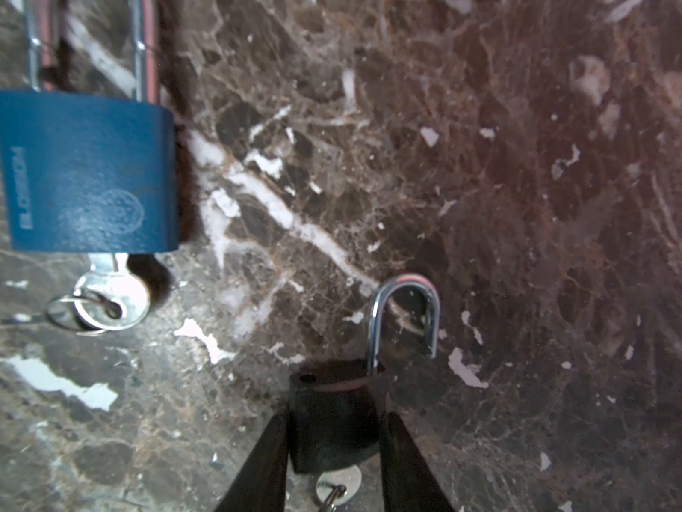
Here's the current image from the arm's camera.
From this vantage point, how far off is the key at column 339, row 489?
It's about 4.1 inches away.

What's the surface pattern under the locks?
Brown marbled stone with pale veins and white patches

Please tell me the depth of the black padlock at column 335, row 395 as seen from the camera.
I'd estimate 3.3 inches.

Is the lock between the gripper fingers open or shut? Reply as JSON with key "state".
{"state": "open"}

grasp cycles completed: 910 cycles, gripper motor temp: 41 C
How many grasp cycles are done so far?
910 cycles

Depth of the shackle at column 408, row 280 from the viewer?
The shackle at column 408, row 280 sits about 3.8 inches away.

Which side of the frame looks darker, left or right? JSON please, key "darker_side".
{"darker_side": "right"}

